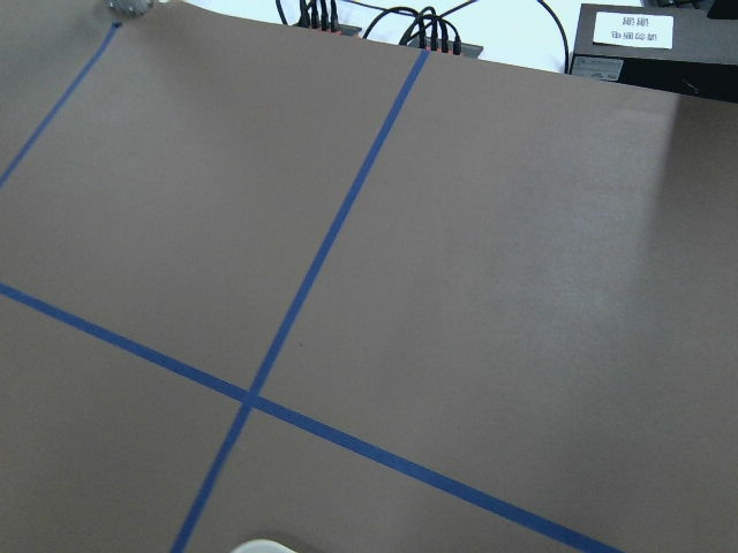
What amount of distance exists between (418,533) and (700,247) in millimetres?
318

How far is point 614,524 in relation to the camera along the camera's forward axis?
1.175ft

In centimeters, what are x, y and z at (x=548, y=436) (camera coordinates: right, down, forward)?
(13.1, 11.9, 39.0)

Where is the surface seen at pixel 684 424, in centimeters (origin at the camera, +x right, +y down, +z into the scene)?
(22.4, 10.7, 37.7)

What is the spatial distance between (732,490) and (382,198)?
352mm

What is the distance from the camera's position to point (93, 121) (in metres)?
0.621

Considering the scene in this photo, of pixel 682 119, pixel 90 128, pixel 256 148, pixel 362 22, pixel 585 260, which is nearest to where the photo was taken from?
pixel 585 260

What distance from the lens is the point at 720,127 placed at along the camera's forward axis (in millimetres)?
478

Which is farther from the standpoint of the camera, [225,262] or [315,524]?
[225,262]

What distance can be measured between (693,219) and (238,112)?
0.460 meters

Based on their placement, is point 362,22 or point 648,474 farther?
point 362,22

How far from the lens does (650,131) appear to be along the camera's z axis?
48.8 centimetres

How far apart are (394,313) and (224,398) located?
160 millimetres

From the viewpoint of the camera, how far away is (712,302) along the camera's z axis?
0.411 m

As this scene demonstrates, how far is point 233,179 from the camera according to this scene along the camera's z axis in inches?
21.55

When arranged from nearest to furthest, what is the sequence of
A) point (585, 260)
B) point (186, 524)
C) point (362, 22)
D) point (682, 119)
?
point (186, 524)
point (585, 260)
point (682, 119)
point (362, 22)

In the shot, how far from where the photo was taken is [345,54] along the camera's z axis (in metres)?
0.598

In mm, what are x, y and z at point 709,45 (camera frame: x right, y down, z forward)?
(368, -248, 571)

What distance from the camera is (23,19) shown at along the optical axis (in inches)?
28.96

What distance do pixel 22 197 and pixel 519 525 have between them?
0.595m

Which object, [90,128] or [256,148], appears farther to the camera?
[90,128]

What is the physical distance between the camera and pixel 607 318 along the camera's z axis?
0.420 m

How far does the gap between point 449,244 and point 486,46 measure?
366 mm
